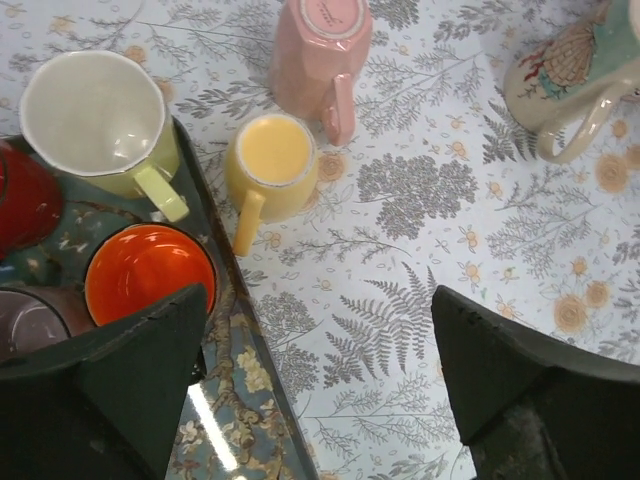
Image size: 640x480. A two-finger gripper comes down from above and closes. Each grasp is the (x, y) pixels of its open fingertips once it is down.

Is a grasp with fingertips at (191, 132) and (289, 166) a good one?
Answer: No

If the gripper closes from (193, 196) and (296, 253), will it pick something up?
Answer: No

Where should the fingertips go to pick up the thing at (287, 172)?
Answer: [[222, 142], [303, 210]]

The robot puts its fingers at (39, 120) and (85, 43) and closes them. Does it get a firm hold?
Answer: No

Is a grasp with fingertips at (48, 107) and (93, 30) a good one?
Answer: No

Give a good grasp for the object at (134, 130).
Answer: [[101, 196], [162, 84]]

